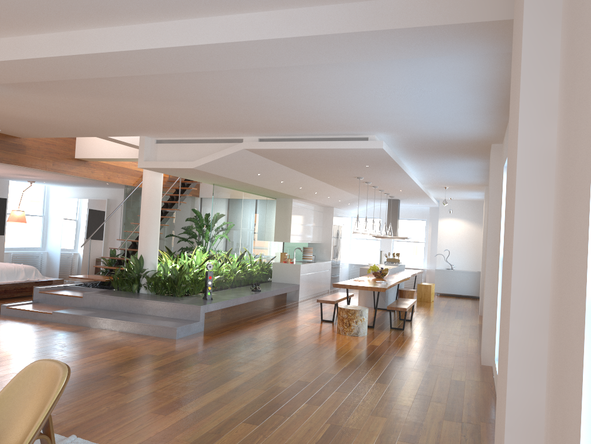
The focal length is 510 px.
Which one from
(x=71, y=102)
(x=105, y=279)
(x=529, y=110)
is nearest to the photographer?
(x=529, y=110)

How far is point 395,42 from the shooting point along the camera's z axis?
305cm

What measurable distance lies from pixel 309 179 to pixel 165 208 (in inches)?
132

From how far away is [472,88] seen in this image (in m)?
4.13

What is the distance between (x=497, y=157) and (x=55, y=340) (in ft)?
19.2

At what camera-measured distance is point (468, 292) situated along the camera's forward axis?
14.1 m

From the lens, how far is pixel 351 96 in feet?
14.9

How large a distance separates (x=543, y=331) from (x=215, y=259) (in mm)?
7635

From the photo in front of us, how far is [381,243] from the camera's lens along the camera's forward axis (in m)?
15.9

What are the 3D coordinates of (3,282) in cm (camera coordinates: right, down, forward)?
(-532, 111, 934)

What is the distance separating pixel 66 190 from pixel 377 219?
8.98m

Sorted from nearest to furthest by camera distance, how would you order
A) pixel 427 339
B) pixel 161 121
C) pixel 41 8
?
pixel 41 8 → pixel 161 121 → pixel 427 339

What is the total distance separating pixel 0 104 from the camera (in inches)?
222

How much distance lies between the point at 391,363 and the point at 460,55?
3934 mm

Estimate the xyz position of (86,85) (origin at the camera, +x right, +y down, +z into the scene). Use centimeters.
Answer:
(-190, -125, 467)

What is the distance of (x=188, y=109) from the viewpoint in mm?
5395

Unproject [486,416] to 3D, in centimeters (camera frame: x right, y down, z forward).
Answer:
(163, 166, 436)

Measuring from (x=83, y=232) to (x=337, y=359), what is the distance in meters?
8.83

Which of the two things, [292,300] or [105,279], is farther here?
[292,300]

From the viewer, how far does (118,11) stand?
3239mm

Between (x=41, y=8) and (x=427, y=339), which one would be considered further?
(x=427, y=339)

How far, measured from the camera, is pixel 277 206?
1162 cm

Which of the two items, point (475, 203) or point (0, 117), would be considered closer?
point (0, 117)
